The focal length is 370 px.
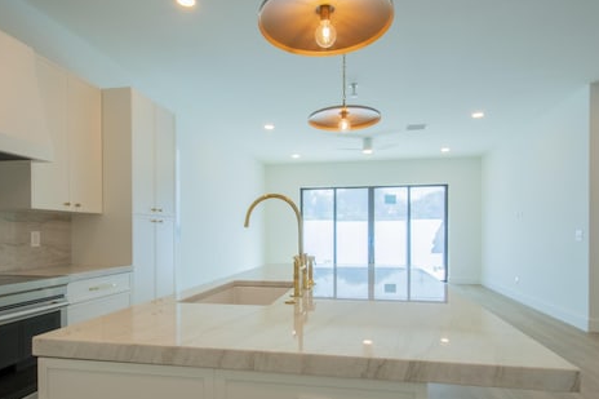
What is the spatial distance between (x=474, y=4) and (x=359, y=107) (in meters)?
1.05

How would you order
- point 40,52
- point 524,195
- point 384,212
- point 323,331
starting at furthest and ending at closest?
point 384,212 > point 524,195 > point 40,52 > point 323,331

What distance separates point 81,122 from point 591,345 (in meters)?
5.05

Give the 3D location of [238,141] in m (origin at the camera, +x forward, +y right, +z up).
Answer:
(6.54, -1.07, 0.99)

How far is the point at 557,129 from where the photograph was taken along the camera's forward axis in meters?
4.96

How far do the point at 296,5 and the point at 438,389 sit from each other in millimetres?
2720

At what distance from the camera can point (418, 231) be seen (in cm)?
813

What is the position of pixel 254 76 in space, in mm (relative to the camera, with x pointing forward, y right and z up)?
(3874, -454, 1227)

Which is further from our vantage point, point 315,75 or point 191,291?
point 315,75

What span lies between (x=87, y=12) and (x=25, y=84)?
846mm

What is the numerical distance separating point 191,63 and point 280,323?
3.12 metres

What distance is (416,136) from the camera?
6.25m

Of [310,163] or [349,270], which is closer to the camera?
[349,270]

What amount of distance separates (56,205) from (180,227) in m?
2.32

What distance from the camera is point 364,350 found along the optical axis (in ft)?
2.79

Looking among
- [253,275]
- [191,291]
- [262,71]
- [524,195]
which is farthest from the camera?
[524,195]

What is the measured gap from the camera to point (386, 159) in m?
8.11

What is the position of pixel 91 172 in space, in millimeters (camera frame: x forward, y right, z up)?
(2878, -1613, 200)

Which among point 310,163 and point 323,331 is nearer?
point 323,331

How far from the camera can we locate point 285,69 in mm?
3692

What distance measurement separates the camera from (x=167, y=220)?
11.3 feet

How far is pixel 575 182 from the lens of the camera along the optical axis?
4493 mm

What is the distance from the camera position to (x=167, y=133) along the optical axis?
3.51m
